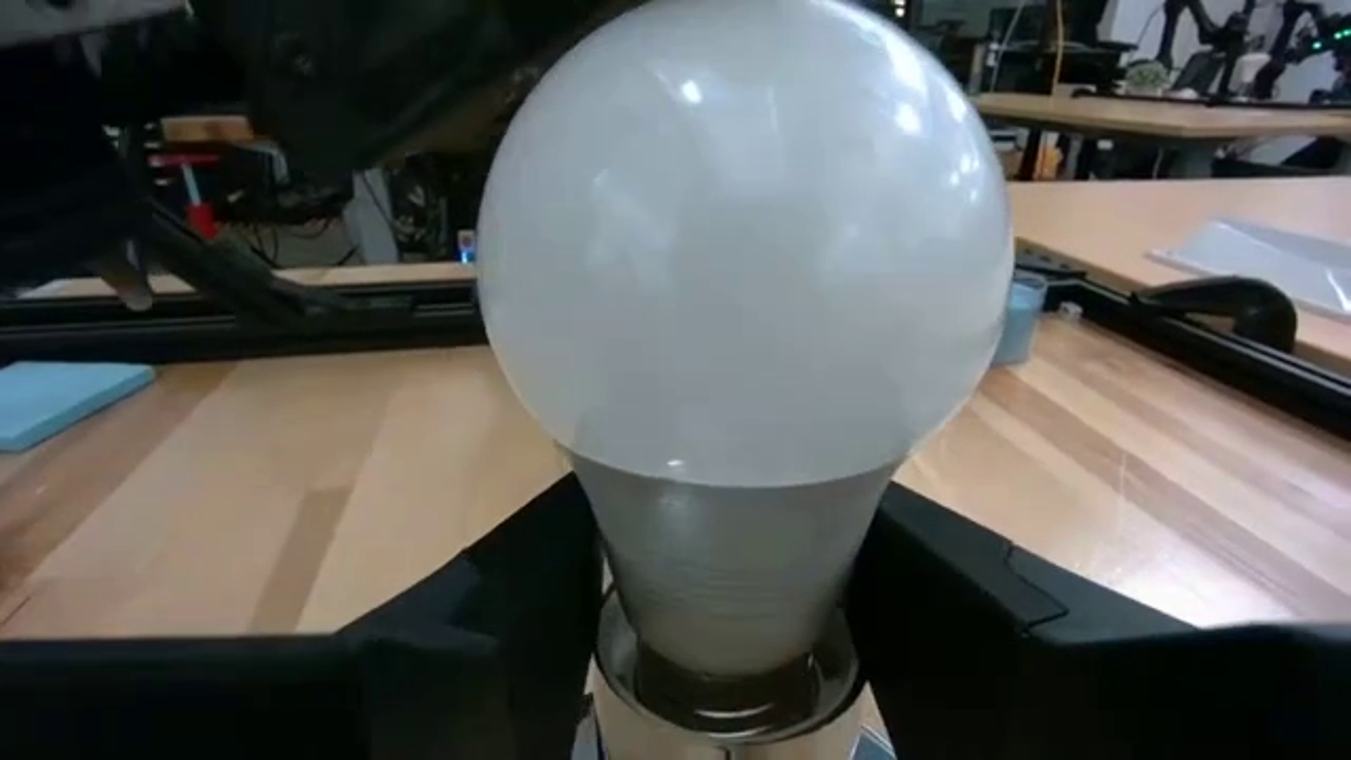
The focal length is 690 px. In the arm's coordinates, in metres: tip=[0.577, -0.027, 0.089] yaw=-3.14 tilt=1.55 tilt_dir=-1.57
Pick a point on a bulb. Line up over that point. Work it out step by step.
Bulb: pixel (748, 243)
Where the gripper would land: below the image
Offset right in the image ~ -0.005 m
Offset up in the image ~ -0.042 m, ignoring height (the point only appears above the landing spot because of the viewpoint)
Image right, in the arm's axes = (cos(yaw), sin(yaw)) = (cos(-3.14), sin(-3.14)) = (-1.000, -0.002)
Image up, in the arm's axes = (-sin(yaw), cos(yaw)) = (0.002, -1.000)
Move = offset right * image right + offset up * image up = -0.005 * (-1.000, -0.002) + (-0.042) * (0.002, -1.000) = (0.005, 0.042) m
Target = tip + move = (0.577, -0.027) + (0.005, 0.042) = (0.582, 0.015) m
Distance to move = sqrt(0.005**2 + 0.042**2) = 0.042 m
Lined up to begin with (within 0.02 m)? 0.042 >= 0.02, so no
